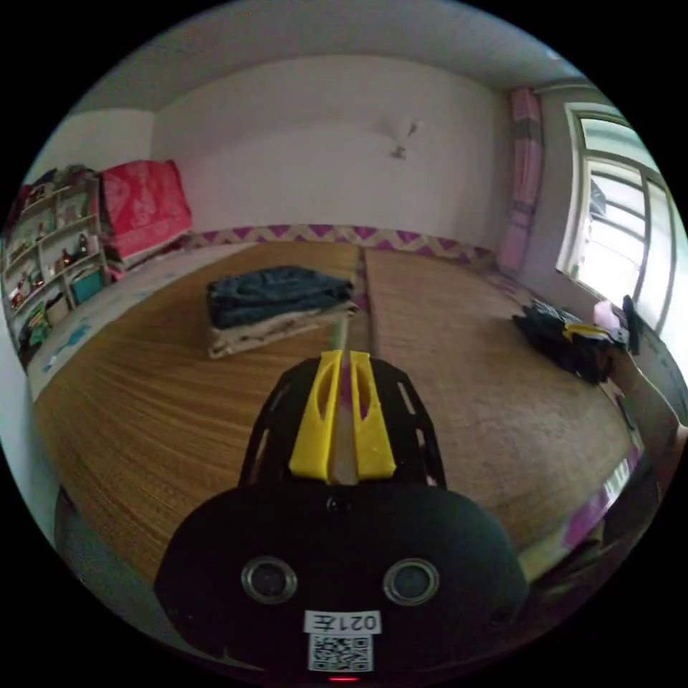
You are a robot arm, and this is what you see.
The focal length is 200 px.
nearer the camera? the point at (317,251) or the point at (343,261)
Tell me briefly. -> Looks like the point at (343,261).
Next: the point at (223,416) or the point at (268,381), which is closer to the camera? Answer in a sentence. -> The point at (223,416) is nearer the lens.
How far are the point at (400,200) and the point at (223,416) from each other in meters? Roughly is fine. Tell me briefly. -> About 2.3 meters.
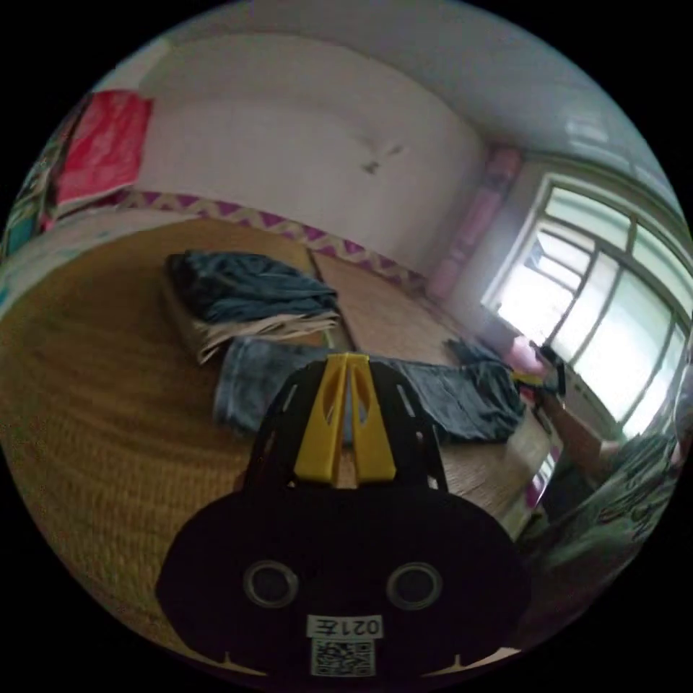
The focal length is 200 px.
nearer the camera? the point at (477,215) or the point at (191,429)
Tell me briefly. -> Looks like the point at (191,429).
Next: the point at (277,249) or the point at (310,207), which is closer to the camera? Answer in a sentence. -> The point at (277,249) is nearer the lens.
How far are the point at (415,286) and the point at (310,207) from each other in meters? Roughly is fine. Tell me briefly. -> About 1.7 meters.
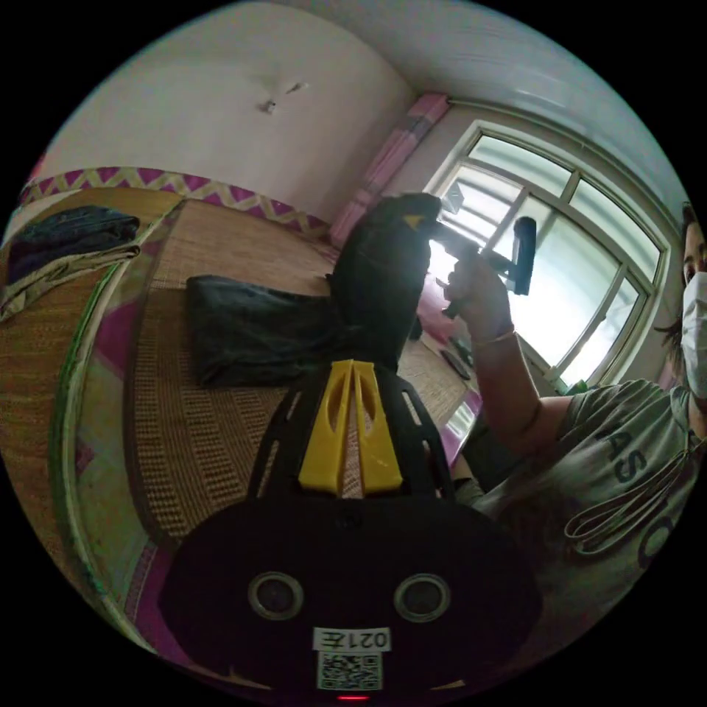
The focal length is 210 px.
nearer the camera? the point at (253,445) or the point at (273,305)
Tell me briefly. -> Looks like the point at (253,445).
Next: the point at (259,337) or the point at (252,278), which is closer to the camera? Answer in a sentence. -> The point at (259,337) is nearer the lens.
How far are the point at (227,382) and the point at (316,231) from each other in meters? Roughly is fine. Tell me briefly. -> About 2.5 meters.
